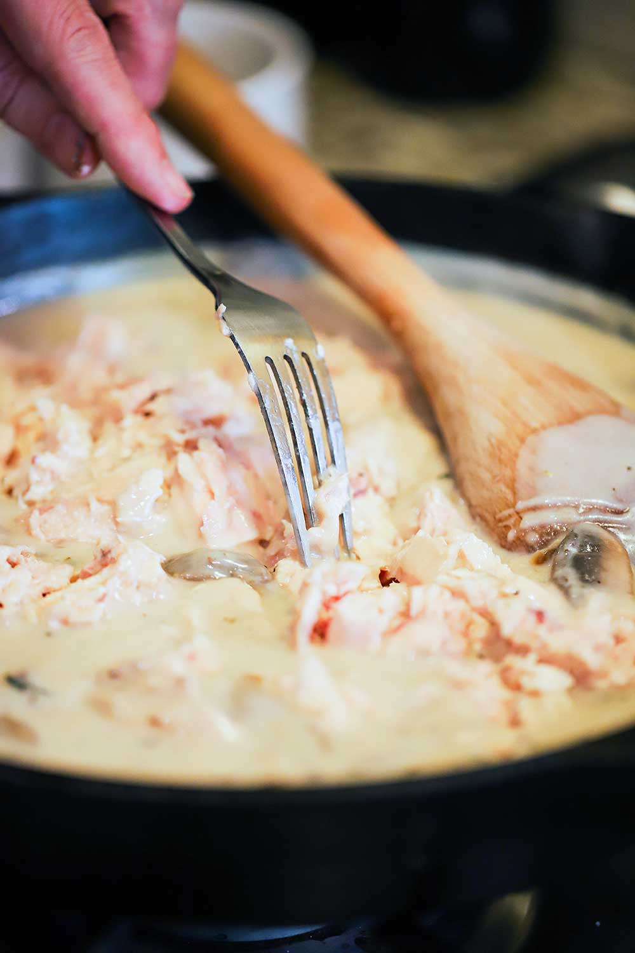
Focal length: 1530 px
A gripper closing on the fork tine at pixel (x=330, y=428) needs an opening of about 3 millimeters.
The longest visible dimension of the fork tine at pixel (x=330, y=428) is 52 millimeters.
Comparing the wooden spoon handle at pixel (x=295, y=194) and the sliced mushroom at pixel (x=217, y=566), the more distant object is the wooden spoon handle.
